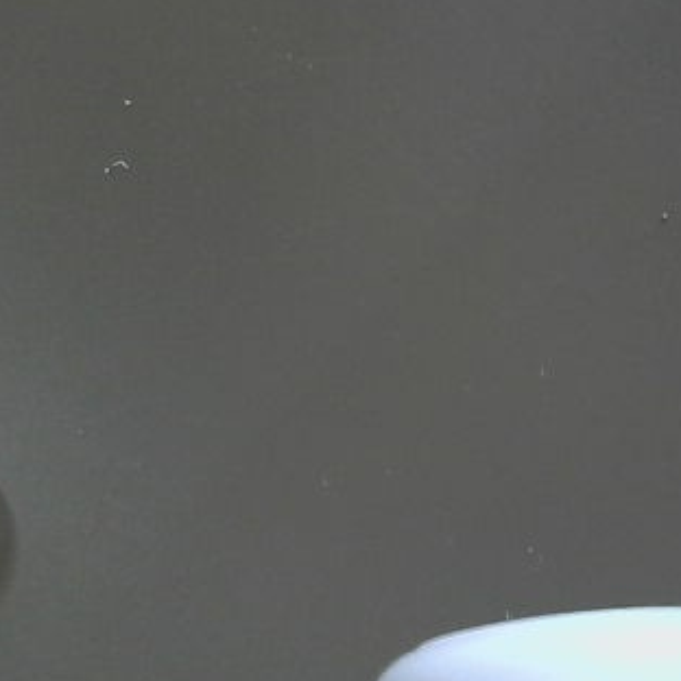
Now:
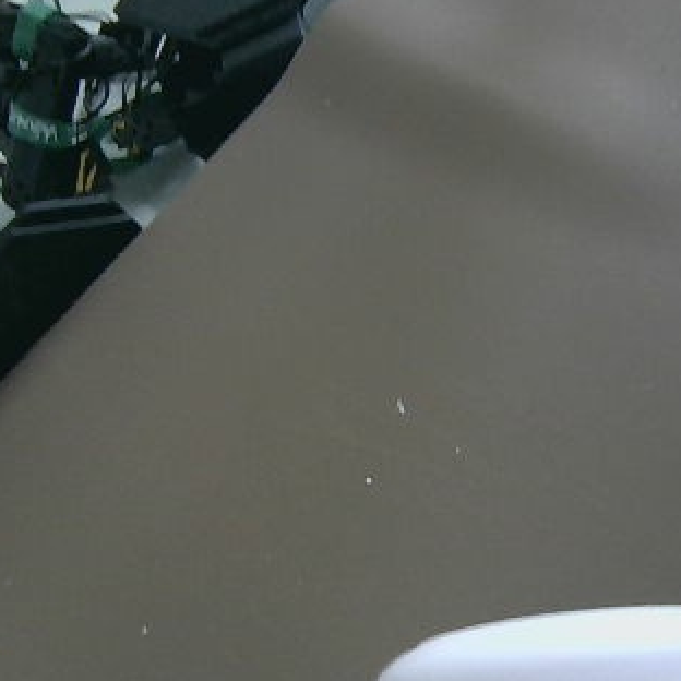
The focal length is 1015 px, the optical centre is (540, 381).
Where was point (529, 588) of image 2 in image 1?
[523, 88]
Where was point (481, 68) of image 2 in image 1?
out of view
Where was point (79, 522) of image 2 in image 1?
[35, 0]
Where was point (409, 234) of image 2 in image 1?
out of view
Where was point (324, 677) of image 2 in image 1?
[306, 173]
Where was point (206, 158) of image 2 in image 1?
out of view
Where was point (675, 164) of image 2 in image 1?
out of view
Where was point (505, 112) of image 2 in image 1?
out of view
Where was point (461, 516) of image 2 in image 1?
[453, 6]
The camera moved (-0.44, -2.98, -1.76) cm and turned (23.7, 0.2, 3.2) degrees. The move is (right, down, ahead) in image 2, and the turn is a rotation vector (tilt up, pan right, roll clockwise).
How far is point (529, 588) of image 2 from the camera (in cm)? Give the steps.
Same point in image 1: (523, 88)
Lens distortion: small
Corrected for the turn = (523, 88) rotated by (-23.7, -0.2, -3.2) degrees = (516, 518)
Disparity in y = 518 - 588 = -70 px
Pixels from centre = 518 - 381 = 137 px
Depth = (focal length * move down - pixels from centre * move ahead) / disparity = (1015 * (-2.98) - 137 * (-1.76)) / (-70) = (-3024.7 - (-241.12)) / (-70) = -2783.58 / (-70) = 39.8 cm
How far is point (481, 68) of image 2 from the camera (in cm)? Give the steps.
Same point in image 1: out of view, so can't triangulate
Depth by eye: about 52.3 cm
